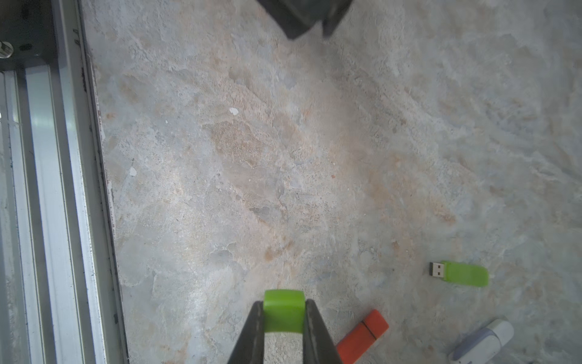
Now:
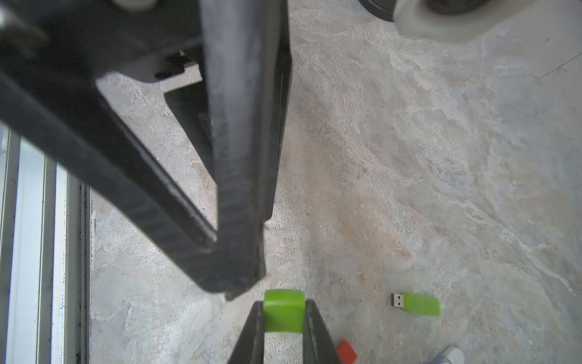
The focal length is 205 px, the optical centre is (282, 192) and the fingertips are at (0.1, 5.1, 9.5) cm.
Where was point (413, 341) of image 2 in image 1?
[453, 312]
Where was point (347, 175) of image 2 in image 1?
[381, 129]
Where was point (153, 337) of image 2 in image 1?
[179, 302]
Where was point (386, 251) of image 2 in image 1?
[426, 216]
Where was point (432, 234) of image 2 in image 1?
[484, 195]
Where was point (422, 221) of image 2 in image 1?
[472, 180]
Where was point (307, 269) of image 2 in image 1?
[333, 237]
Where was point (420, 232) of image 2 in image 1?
[469, 193]
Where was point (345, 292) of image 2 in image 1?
[375, 261]
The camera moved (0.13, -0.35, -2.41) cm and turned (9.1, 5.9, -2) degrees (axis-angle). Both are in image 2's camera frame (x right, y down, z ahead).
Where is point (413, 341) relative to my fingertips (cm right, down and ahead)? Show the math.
In image 1: (453, 312)
Lens distortion: small
Corrected for the turn = (453, 312) rotated by (-9.1, -5.9, 2) degrees = (431, 354)
Parallax in x = 431 − 413 = 18 px
Pixels from centre = 431 − 282 = 149 px
Depth = (focal length × move right − pixels from centre × move ahead) ÷ parallax = (205 × 0.13 − 149 × (-2.41)) ÷ 18 = (26.65 − (-359.09)) ÷ 18 = 385.74 ÷ 18 = 21.4 cm
Right of the camera ≈ 13.8 cm
Down from the camera ≈ 14.5 cm
Offset = (right, down, depth) − fingertips = (13.8, 14.5, 21.4) − (0.1, 5.1, 9.5) = (13.7, 9.4, 11.9) cm
Would the fingertips close on that exact spot? no
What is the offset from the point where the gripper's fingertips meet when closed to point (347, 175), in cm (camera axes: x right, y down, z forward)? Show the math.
In image 1: (381, 129)
Lens distortion: small
Corrected for the turn = (381, 129) rotated by (-9.1, -5.9, 2) degrees = (355, 168)
Parallax in x = 355 − 347 = 8 px, too small to triangulate
Depth by eye ≈ 25.8 cm
Right of the camera ≈ 8.2 cm
Down from the camera ≈ -1.9 cm
Offset = (right, down, depth) − fingertips = (8.2, -1.9, 25.8) − (0.1, 5.1, 9.5) = (8.1, -7.0, 16.3) cm
Would the fingertips close on that exact spot? no
